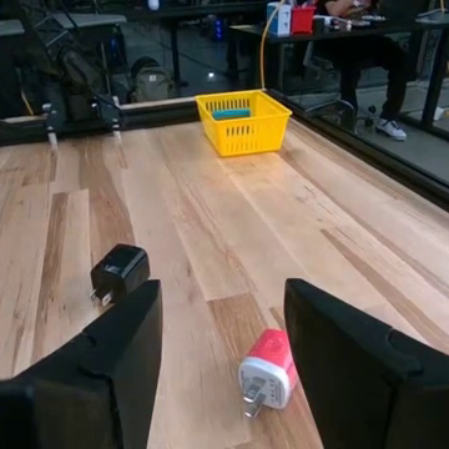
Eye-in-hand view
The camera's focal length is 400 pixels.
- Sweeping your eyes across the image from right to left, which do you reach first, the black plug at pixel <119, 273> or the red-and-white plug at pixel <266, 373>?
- The red-and-white plug.
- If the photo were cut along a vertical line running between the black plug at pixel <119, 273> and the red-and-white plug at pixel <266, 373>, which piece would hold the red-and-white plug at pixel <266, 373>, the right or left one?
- Right.
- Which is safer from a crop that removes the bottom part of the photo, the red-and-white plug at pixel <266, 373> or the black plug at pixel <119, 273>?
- The black plug.
